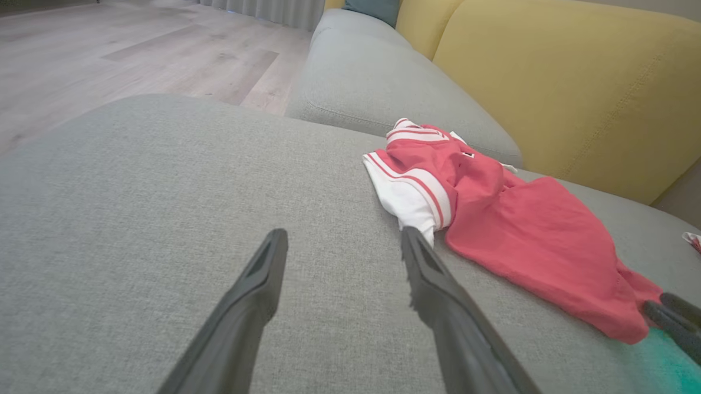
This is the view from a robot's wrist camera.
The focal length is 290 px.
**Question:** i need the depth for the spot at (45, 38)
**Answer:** 137.2 cm

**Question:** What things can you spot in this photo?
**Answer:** I can see a grey and yellow sofa, a red and white piece of fabric, a wood-look floor and dark gripper fingers.

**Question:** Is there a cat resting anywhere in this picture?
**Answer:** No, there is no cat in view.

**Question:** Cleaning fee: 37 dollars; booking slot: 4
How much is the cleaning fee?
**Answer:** 37 dollars

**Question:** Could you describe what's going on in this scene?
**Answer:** A gripper with two dark fingers is held over a grey fabric sofa with yellow back cushions. A crumpled red piece of fabric with white striped trim lies on the seat. Pale wood-look flooring is visible in the background.

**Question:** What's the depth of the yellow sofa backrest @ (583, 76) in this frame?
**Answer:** 63.0 cm

